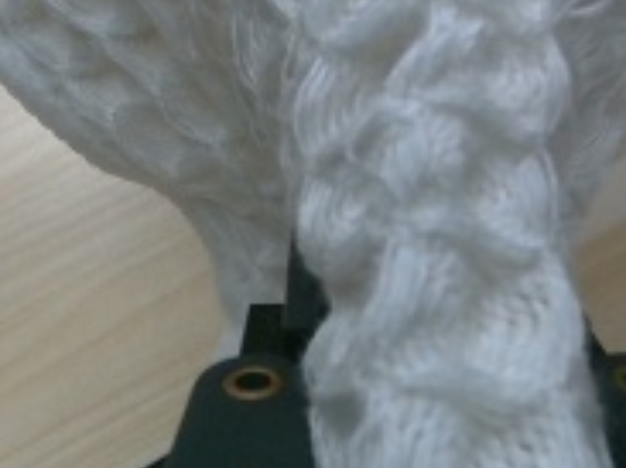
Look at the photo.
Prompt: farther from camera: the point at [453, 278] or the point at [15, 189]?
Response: the point at [15, 189]

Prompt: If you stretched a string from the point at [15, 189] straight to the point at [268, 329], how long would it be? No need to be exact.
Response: 20 centimeters

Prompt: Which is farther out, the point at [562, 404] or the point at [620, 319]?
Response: the point at [620, 319]

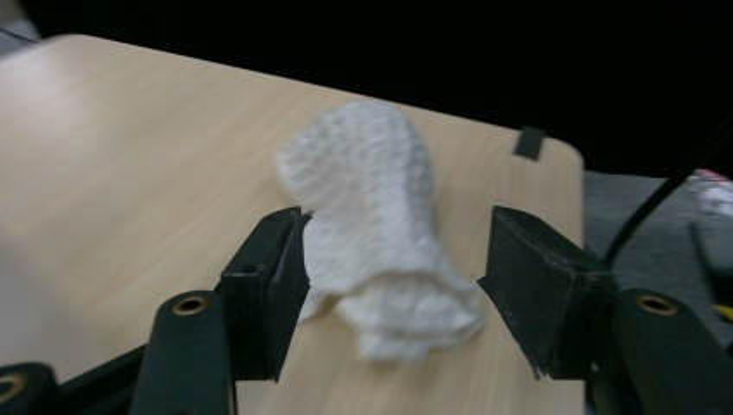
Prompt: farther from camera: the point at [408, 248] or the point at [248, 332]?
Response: the point at [408, 248]

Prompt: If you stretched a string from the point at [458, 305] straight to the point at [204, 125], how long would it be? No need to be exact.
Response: 26 centimeters

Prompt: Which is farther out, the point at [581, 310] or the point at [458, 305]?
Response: the point at [458, 305]

